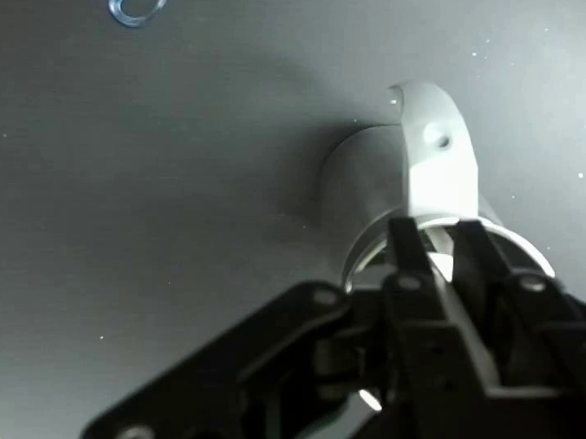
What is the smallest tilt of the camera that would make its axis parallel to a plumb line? 17°
